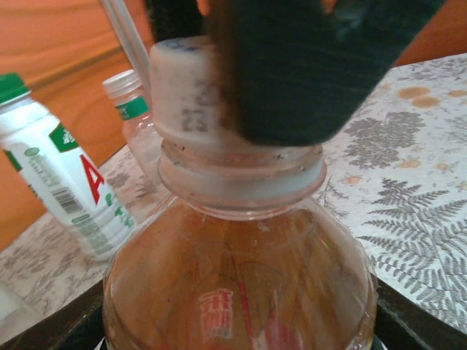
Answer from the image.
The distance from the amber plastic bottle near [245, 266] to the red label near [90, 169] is 0.265 meters.
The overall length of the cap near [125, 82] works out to 0.039 meters.
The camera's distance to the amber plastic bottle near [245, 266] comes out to 0.066 meters.
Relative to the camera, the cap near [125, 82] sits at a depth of 0.316 meters.
